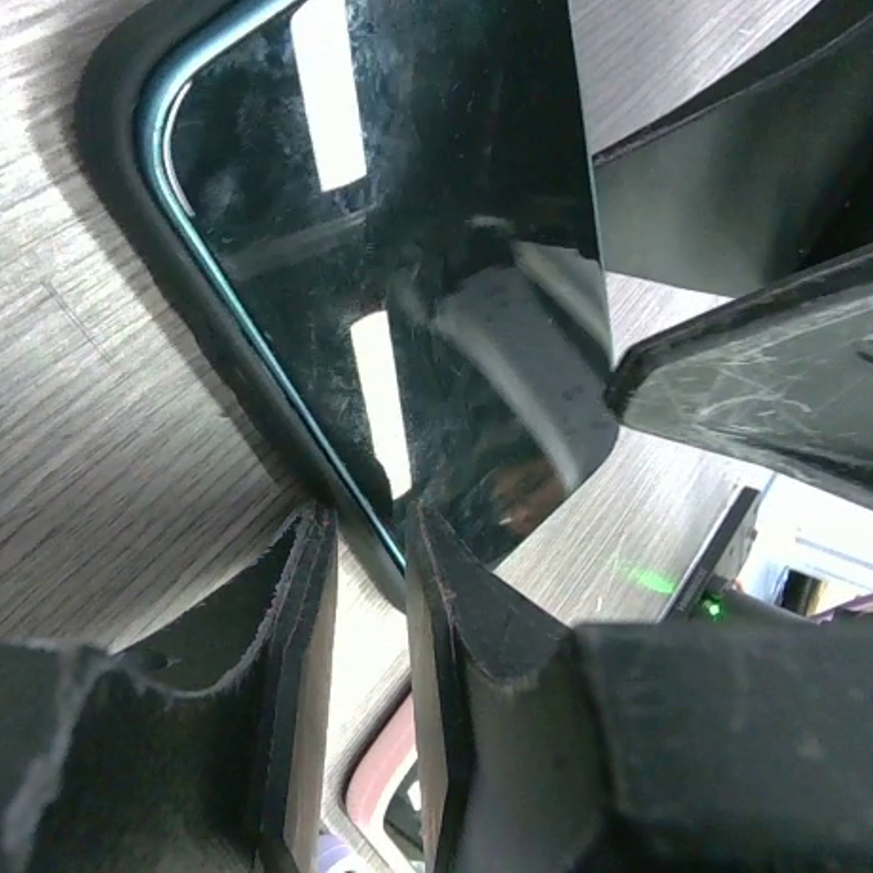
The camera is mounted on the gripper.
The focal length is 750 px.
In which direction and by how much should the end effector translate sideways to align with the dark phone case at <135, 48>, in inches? left: 1.1 in
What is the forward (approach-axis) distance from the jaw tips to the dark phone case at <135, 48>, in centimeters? approximately 1.2 cm
